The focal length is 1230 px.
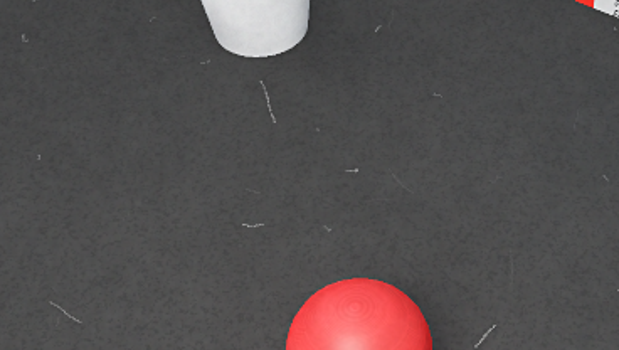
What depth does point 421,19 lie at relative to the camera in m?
0.775

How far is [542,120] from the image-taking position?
0.702 m

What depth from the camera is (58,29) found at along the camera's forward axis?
79.5cm

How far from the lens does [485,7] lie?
77.8cm

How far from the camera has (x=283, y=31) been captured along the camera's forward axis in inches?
29.49

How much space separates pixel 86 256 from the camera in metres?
0.660

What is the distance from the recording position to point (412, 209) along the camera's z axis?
2.174 ft
